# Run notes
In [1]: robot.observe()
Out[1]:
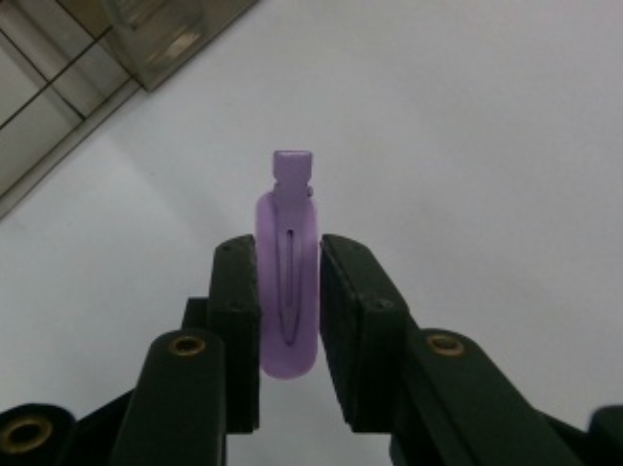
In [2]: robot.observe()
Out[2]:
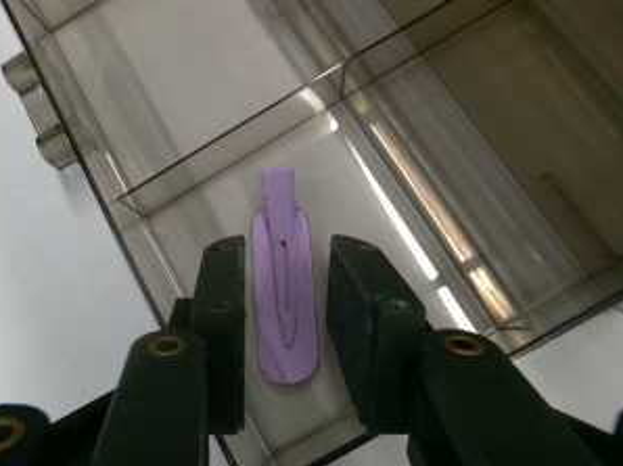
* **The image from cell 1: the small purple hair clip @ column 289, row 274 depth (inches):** 4
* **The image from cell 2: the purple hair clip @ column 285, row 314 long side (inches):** 2
